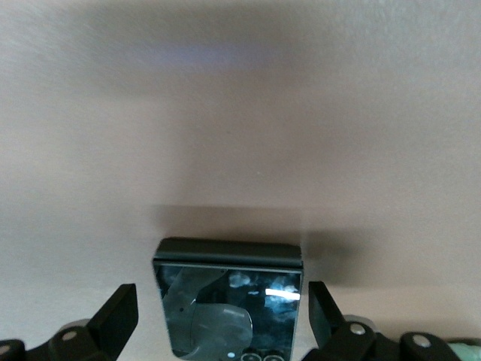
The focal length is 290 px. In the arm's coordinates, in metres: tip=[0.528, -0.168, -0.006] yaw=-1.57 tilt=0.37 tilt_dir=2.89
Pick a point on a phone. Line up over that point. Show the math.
Phone: pixel (228, 301)
Spot straight below the gripper: (223, 287)
Offset right in the image ≈ 0.005 m
Offset up in the image ≈ 0.009 m (as if seen from straight overhead; perspective puts the point's pixel below the landing spot)
Image right, in the arm's axes = (cos(yaw), sin(yaw)) = (cos(-1.57), sin(-1.57)) = (0.001, -1.000)
Image up, in the arm's axes = (-sin(yaw), cos(yaw)) = (1.000, 0.001)
Move = offset right × image right + offset up × image up = 0.005 × (0.001, -1.000) + 0.009 × (1.000, 0.001) = (0.009, -0.005) m
Goal = tip + move = (0.528, -0.168) + (0.009, -0.005) = (0.537, -0.173) m
Length of the move = √(0.009² + (-0.005)²) = 0.010 m
Lined up to begin with (within 0.02 m)? 0.010 < 0.02, so yes
